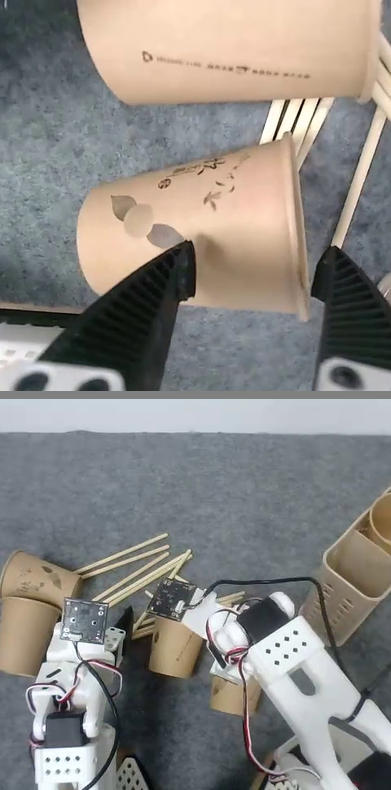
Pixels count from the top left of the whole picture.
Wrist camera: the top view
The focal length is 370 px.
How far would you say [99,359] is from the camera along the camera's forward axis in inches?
3.21

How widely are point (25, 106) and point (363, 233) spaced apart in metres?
0.18

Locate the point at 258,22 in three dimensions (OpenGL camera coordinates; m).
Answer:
(0.018, 0.050, -0.105)

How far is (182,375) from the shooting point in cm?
23.4

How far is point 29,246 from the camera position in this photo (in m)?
0.20

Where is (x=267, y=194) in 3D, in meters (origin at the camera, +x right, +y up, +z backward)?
(0.026, 0.000, -0.133)

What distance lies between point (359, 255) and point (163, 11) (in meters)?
0.16

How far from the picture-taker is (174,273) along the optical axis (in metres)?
0.11

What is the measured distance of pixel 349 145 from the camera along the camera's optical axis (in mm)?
181

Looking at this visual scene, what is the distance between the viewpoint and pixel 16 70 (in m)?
0.17

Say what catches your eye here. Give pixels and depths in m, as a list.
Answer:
- paper cup (209,220): 0.143 m

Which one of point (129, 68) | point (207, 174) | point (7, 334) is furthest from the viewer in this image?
point (7, 334)

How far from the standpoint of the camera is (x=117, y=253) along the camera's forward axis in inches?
6.57

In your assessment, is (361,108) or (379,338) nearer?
(379,338)

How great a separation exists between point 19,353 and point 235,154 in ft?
0.52

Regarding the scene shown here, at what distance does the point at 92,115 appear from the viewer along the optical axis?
0.18m

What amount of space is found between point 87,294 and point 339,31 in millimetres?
183
